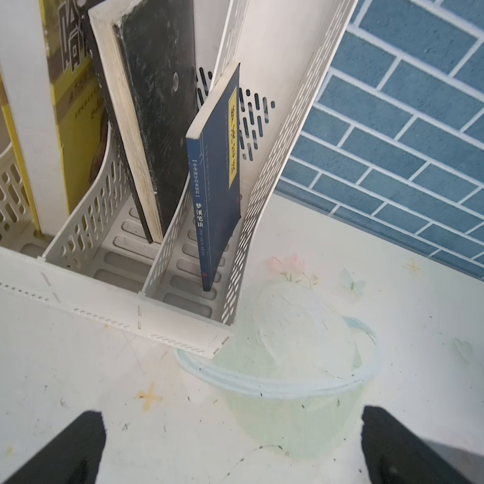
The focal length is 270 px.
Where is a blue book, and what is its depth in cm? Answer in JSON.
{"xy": [212, 133], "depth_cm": 21.2}
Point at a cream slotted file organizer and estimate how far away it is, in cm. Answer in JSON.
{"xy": [80, 284], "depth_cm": 22.4}
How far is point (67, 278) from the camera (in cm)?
21.8
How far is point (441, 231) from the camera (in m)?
0.48
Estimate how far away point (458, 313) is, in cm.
45.5
